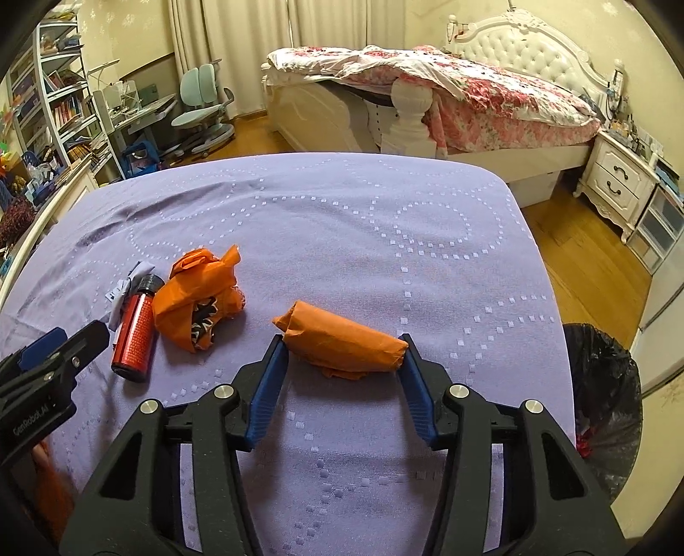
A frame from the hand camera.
1. If the camera were level and pointing due north, would the crumpled orange bag at pixel [195, 300] be toward the east or west?
West.
2. Counting pixel columns from the left edge, does the red bottle at pixel [135, 338] sit in a higher-numbered column than the rolled orange wrapper?
No.
3. Suppose the left side of the image were blacked out. Would the red bottle at pixel [135, 338] be hidden?
Yes.
4. If the robot shifts sideways to the camera's left, does it go away from or toward the crumpled orange bag at pixel [195, 300]?
Toward.
